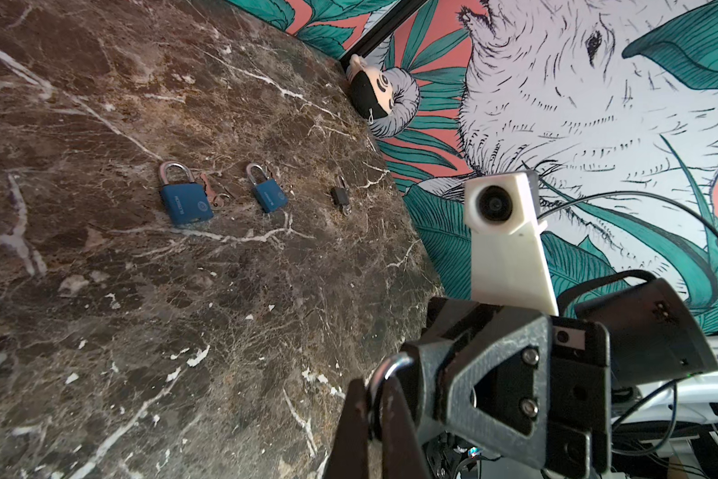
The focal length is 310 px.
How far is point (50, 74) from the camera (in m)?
0.26
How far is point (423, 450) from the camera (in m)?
0.07
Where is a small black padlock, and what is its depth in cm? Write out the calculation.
Location: (339, 191)
Edge pixels: (335, 176), (344, 213)
Size in the image = √((344 − 335)² + (213 − 176)²) = 38 px
Actual size ≈ 6.9 cm
Distance = focal length × actual size ÷ size in the image = 310 × 6.9 ÷ 38 = 56.3 cm
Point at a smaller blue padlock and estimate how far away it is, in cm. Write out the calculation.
Location: (270, 195)
Edge pixels: (249, 164), (278, 208)
Size in the image = √((278 − 249)² + (208 − 164)²) = 53 px
Actual size ≈ 6.9 cm
Distance = focal length × actual size ÷ size in the image = 310 × 6.9 ÷ 53 = 40.4 cm
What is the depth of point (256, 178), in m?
0.40
